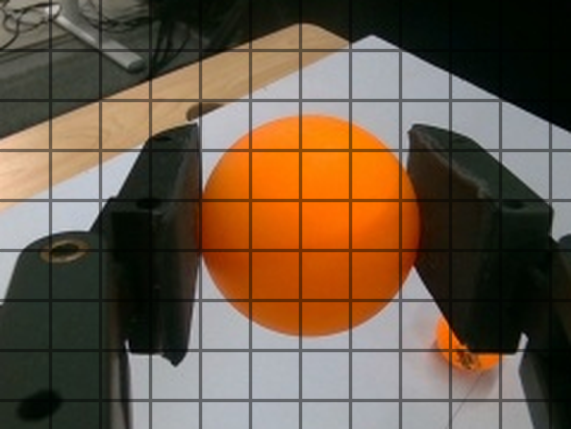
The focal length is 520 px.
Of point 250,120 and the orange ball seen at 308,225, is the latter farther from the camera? No
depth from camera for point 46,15 198.1 centimeters
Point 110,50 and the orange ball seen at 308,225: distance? 194.5 centimeters
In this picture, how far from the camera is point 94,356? 5.7 centimeters
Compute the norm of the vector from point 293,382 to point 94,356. 24.8 centimeters
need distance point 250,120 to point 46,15 189.2 centimeters
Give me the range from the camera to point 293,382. 29.1 centimeters
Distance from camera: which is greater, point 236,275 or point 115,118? Point 115,118
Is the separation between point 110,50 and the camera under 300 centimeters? Yes
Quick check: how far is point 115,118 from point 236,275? 42.7 centimeters
